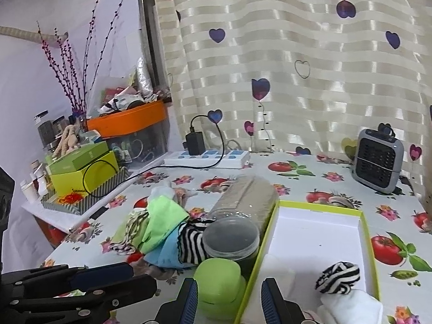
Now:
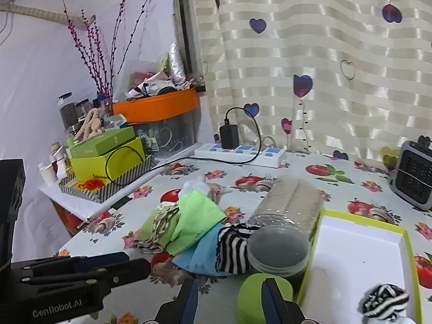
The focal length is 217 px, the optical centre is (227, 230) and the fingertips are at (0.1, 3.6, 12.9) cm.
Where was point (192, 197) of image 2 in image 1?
[158, 201]
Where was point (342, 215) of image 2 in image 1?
[298, 204]
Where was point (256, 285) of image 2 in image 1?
[214, 270]
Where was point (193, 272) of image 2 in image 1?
[161, 266]
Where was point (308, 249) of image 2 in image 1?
[258, 235]
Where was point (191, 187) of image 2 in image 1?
[158, 192]
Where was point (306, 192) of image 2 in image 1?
[259, 187]
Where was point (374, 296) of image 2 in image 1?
[327, 274]
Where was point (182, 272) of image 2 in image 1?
[153, 267]
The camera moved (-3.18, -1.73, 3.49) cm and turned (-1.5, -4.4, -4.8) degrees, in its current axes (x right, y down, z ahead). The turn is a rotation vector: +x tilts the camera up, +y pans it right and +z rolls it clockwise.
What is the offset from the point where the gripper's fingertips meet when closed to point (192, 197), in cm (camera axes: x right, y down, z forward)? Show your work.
Match in image 1: (158, 201)
Lens distortion: too large to triangulate
Depth by eye ≈ 34.5 cm
Right of the camera = (x − centre x) × depth / focal length = (192 − 227) × 34.5 / 217 = -5.6 cm
Down from the camera = (y − centre y) × depth / focal length = (197 − 230) × 34.5 / 217 = -5.2 cm
From the fingertips = (right, down, depth) − fingertips = (-5.6, -5.2, 34.5) − (0.1, 3.6, 12.9) = (-5.7, -8.8, 21.6) cm
Would closing now pinch that exact spot? no
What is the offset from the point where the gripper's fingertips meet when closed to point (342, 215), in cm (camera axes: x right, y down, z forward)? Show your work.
Match in image 1: (298, 204)
Lens distortion: too large to triangulate
Depth by eye ≈ 30.5 cm
Right of the camera ≈ 18.0 cm
Down from the camera ≈ -2.3 cm
From the fingertips = (right, down, depth) − fingertips = (18.0, -2.3, 30.5) − (0.1, 3.6, 12.9) = (17.9, -5.9, 17.6) cm
Would closing now pinch that exact spot? no
